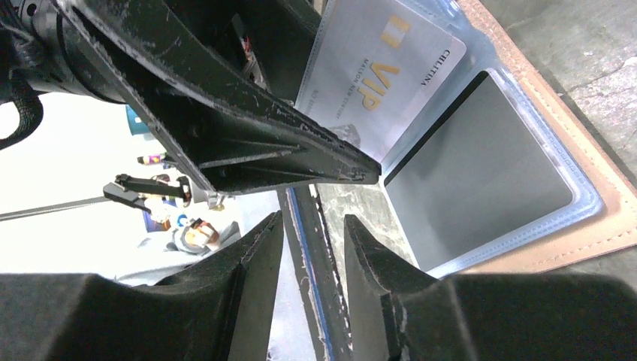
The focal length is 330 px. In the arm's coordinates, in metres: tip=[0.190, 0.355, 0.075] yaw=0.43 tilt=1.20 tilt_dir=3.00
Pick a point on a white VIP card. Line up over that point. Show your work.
White VIP card: pixel (385, 56)
Spot straight below the gripper: (410, 199)
Offset right in the image ≈ 0.000 m
Offset up in the image ≈ 0.070 m
Image right, in the arm's axes = (cos(yaw), sin(yaw)) = (cos(0.43), sin(0.43)) = (0.909, 0.417)
Image up, in the arm's axes = (-sin(yaw), cos(yaw)) = (-0.417, 0.909)
Move = offset right × image right + offset up × image up = 0.000 × (0.909, 0.417) + 0.070 × (-0.417, 0.909) = (-0.029, 0.064) m
Target = tip + move = (0.190, 0.355) + (-0.029, 0.064) = (0.161, 0.419) m
Length of the move = √((-0.029)² + 0.064²) = 0.070 m
Already lined up (within 0.02 m)? 0.070 ≥ 0.02, so no
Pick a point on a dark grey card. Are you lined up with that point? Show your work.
Dark grey card: pixel (476, 183)
Spot straight below the gripper: (410, 199)
Offset right in the image ≈ 0.040 m
Offset up in the image ≈ 0.022 m
Image right, in the arm's axes = (cos(yaw), sin(yaw)) = (cos(0.43), sin(0.43)) = (0.909, 0.417)
Image up, in the arm's axes = (-sin(yaw), cos(yaw)) = (-0.417, 0.909)
Move = offset right × image right + offset up × image up = 0.040 × (0.909, 0.417) + 0.022 × (-0.417, 0.909) = (0.027, 0.037) m
Target = tip + move = (0.190, 0.355) + (0.027, 0.037) = (0.217, 0.392) m
Length of the move = √(0.027² + 0.037²) = 0.046 m
Lined up (within 0.02 m)? 0.046 ≥ 0.02, so no
